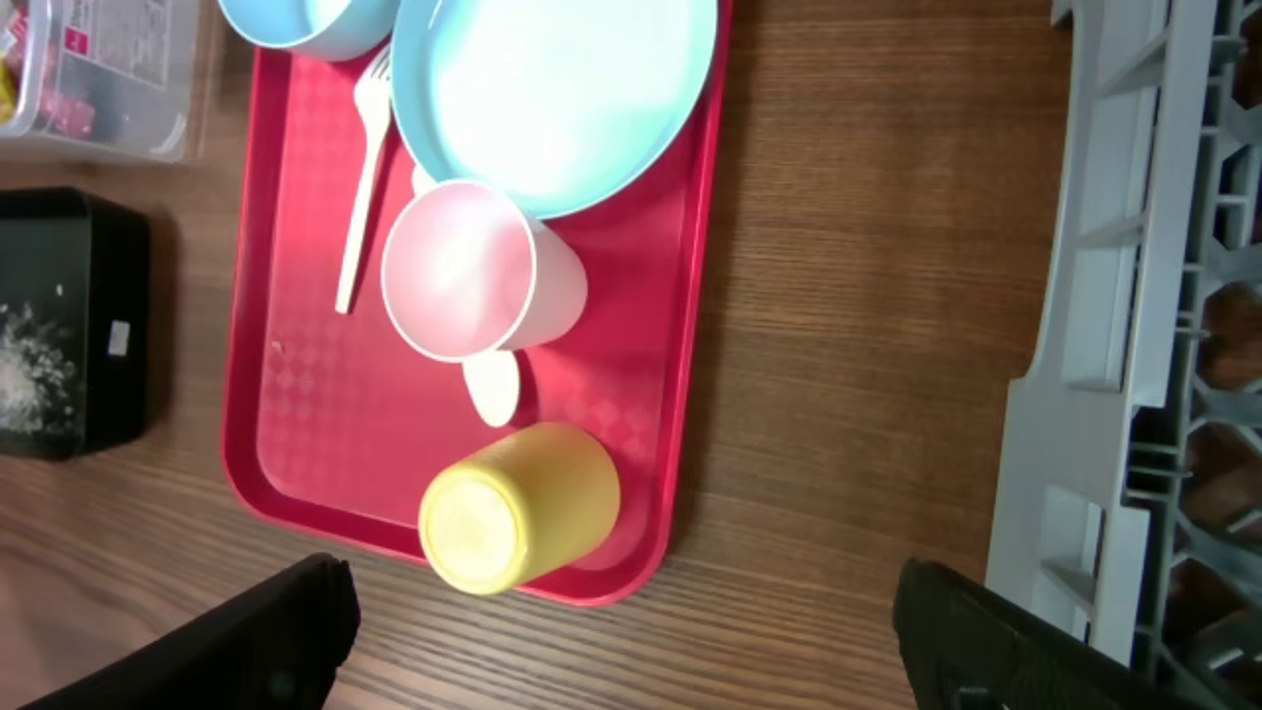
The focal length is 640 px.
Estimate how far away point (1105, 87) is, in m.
0.215
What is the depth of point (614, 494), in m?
0.329
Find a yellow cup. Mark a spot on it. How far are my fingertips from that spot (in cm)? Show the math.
Where the fingertips would meet: at (623, 588), depth ≈ 9.5 cm
Yellow cup: at (517, 511), depth ≈ 26.1 cm
Forward = object depth - fingertip depth = 26.1 - 9.5 = 16.6 cm
Right of the fingertips ≈ -4.3 cm
Down from the fingertips ≈ 3.0 cm
Distance = √(forward² + right² + down²) = √(16.6² + (-4.3)² + 3.0²) = 17.4 cm
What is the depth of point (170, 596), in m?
0.447
